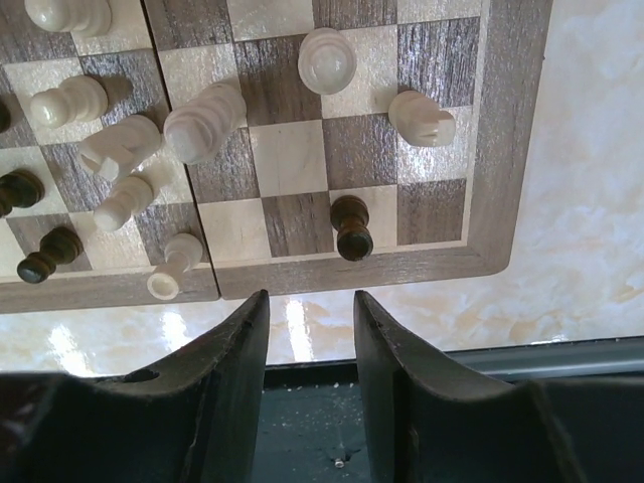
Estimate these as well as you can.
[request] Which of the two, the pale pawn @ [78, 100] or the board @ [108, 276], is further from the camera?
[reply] The board
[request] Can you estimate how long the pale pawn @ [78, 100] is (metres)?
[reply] About 0.028 metres
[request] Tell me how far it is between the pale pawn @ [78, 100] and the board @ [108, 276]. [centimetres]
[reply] About 8.8 centimetres
